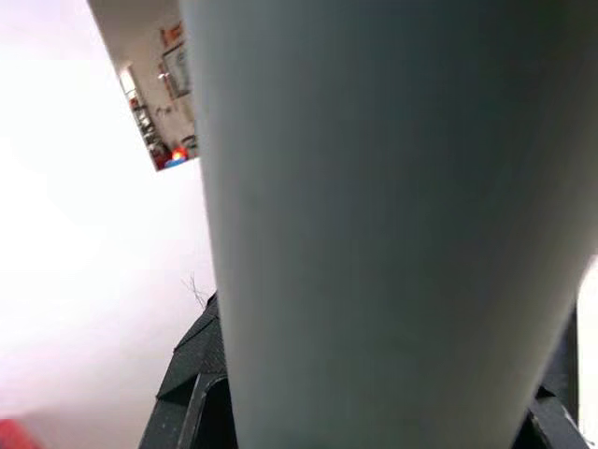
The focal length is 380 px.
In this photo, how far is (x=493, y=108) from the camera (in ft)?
0.14

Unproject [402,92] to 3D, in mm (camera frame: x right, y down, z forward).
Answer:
(11, -14, 41)

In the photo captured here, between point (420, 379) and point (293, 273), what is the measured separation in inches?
0.95

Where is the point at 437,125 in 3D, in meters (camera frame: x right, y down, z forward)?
(0.015, -0.011, 0.042)

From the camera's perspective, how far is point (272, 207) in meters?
0.05

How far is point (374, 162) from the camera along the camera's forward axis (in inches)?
1.73

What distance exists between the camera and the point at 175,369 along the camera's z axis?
0.07 meters

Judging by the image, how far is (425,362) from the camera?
0.05 m

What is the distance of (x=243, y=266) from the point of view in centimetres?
5.5

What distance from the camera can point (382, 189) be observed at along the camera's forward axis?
1.76 inches

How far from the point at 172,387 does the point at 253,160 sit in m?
0.04

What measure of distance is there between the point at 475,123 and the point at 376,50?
1.4 centimetres

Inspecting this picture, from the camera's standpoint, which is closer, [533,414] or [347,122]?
[347,122]

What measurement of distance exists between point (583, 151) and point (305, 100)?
3.4cm

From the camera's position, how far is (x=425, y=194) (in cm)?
4.4

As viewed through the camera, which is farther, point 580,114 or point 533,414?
point 533,414

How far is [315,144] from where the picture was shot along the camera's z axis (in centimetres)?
4.4

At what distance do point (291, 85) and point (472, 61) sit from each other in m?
0.02

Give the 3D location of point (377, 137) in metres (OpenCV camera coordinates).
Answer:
(0.009, -0.010, 0.043)
